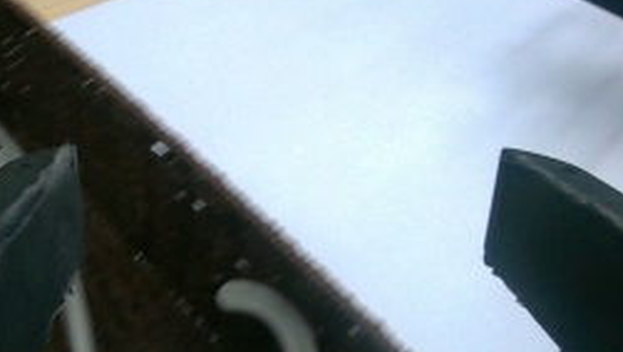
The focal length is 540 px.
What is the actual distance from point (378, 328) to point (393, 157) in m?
0.246

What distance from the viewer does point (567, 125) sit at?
0.497m

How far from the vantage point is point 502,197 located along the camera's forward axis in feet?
0.322

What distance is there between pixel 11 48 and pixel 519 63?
1.501ft

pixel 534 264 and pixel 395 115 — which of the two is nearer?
pixel 534 264

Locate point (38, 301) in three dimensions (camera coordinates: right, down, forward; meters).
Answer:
(-0.039, 0.018, 0.074)

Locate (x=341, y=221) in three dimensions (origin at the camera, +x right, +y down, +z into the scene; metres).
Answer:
(0.018, 0.030, 0.365)

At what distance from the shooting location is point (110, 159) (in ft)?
0.851

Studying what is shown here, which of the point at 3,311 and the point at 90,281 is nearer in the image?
the point at 3,311

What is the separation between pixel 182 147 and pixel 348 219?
0.180 m

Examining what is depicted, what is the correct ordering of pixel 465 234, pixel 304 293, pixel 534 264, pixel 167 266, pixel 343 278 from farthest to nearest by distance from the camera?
1. pixel 465 234
2. pixel 343 278
3. pixel 167 266
4. pixel 304 293
5. pixel 534 264

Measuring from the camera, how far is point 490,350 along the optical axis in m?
0.333

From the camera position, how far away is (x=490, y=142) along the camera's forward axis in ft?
1.493

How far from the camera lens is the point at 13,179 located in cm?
7.6

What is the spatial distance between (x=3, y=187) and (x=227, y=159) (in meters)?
0.299

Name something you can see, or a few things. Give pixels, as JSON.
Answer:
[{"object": "hanger hook", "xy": [296, 343]}]

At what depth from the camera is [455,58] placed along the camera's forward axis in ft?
1.719

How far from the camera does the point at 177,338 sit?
280 millimetres
